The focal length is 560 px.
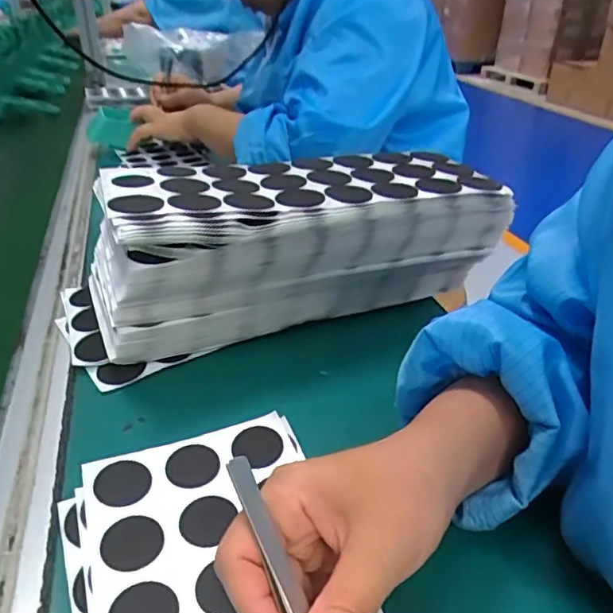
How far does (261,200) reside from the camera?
1.266ft

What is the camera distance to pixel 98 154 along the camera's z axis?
884 mm

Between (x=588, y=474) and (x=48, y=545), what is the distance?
10.25 inches

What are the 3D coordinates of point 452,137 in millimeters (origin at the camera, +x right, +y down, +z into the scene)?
(227, -263, 872)

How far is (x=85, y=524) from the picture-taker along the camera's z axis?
276 mm

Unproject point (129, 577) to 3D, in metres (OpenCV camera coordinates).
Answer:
(-0.081, 0.124, 0.250)

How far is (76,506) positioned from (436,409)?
0.627ft

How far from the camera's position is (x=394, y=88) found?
0.706 metres

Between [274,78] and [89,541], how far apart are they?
2.199 ft

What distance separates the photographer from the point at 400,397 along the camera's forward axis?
0.308m

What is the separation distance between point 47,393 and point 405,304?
0.285 metres

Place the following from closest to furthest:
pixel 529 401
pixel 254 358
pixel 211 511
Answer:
pixel 529 401, pixel 211 511, pixel 254 358

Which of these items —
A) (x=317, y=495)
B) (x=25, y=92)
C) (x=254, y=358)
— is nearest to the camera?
(x=317, y=495)

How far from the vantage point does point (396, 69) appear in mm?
705

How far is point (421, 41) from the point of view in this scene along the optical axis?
75.5cm

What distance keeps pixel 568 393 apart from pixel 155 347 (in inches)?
10.25

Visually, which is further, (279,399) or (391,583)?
(279,399)

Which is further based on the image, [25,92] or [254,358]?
[25,92]

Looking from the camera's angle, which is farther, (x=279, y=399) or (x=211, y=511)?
(x=279, y=399)

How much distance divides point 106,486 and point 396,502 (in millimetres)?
159

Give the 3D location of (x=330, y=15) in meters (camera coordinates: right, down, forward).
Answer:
(0.030, -0.365, 0.705)

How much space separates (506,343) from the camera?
25.3cm

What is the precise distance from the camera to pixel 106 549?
0.858 ft
